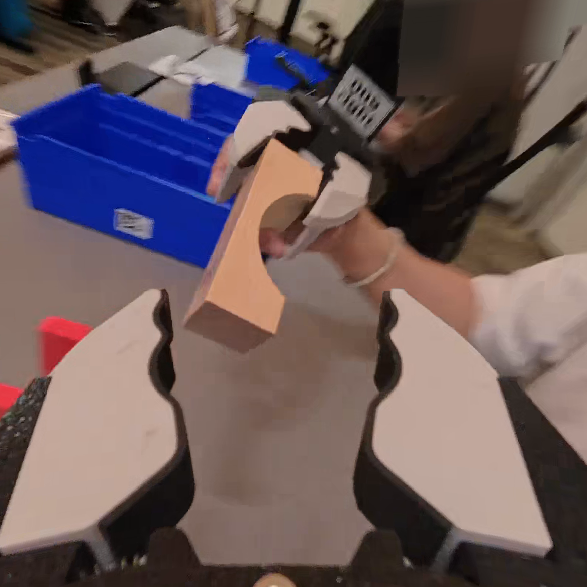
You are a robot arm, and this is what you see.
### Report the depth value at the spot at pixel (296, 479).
Roughly 35.3 centimeters.

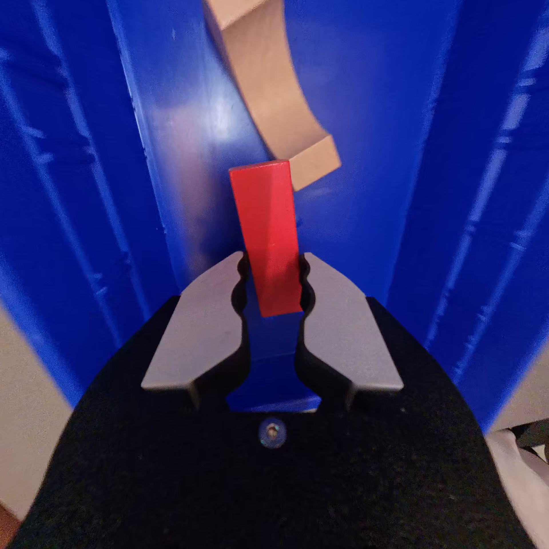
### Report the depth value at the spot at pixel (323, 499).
Roughly 4.0 centimeters.

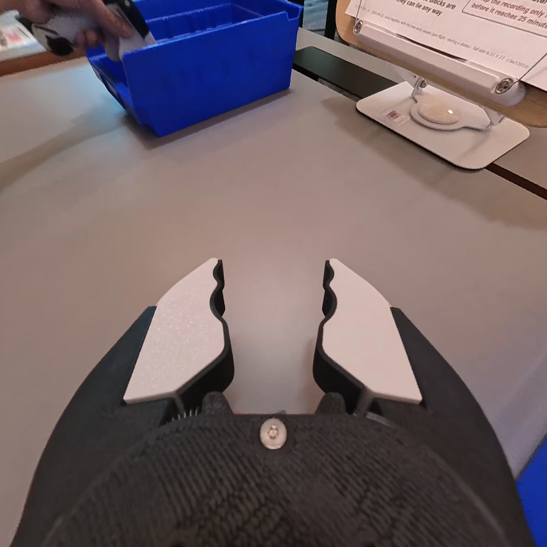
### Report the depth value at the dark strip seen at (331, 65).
Roughly 48.2 centimeters.

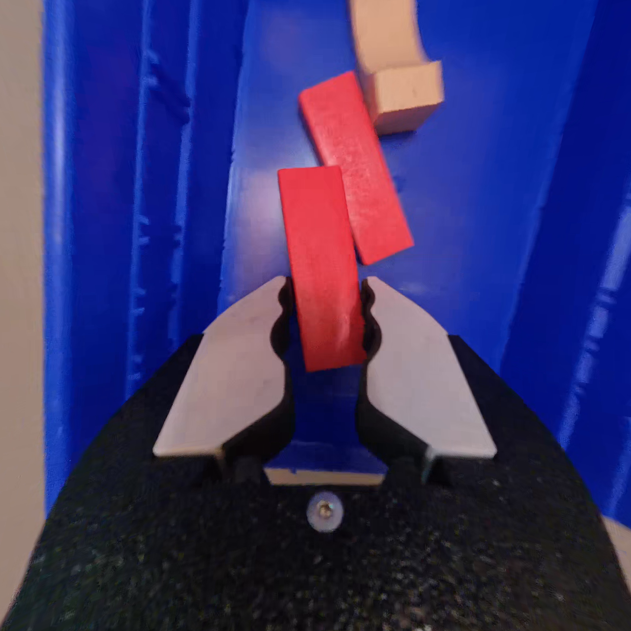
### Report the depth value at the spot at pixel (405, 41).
Roughly 14.3 centimeters.

